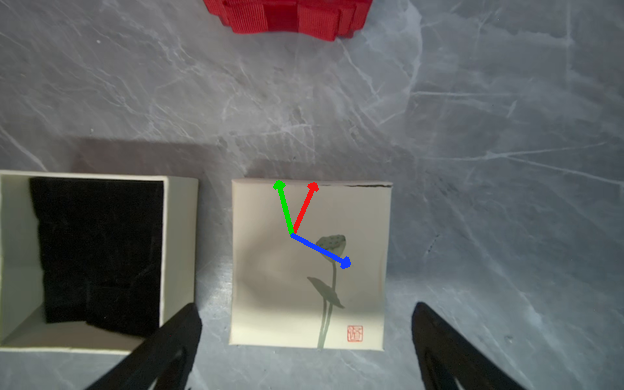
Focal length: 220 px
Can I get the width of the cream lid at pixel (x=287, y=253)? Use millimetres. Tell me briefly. The cream lid at pixel (x=287, y=253) measures 84 mm across.
